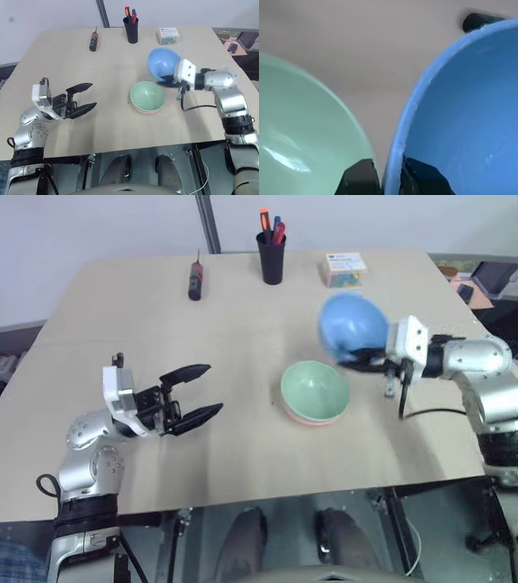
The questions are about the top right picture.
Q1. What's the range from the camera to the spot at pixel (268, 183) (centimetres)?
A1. 19.7 centimeters.

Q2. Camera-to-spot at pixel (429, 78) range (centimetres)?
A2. 9.0 centimeters.

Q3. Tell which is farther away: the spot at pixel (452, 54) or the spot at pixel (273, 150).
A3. The spot at pixel (273, 150).

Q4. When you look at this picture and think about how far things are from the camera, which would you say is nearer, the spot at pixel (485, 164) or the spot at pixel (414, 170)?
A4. The spot at pixel (414, 170).

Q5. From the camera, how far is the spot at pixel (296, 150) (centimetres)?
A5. 21.1 centimeters.

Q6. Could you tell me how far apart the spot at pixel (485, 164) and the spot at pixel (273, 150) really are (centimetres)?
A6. 13.3 centimeters.

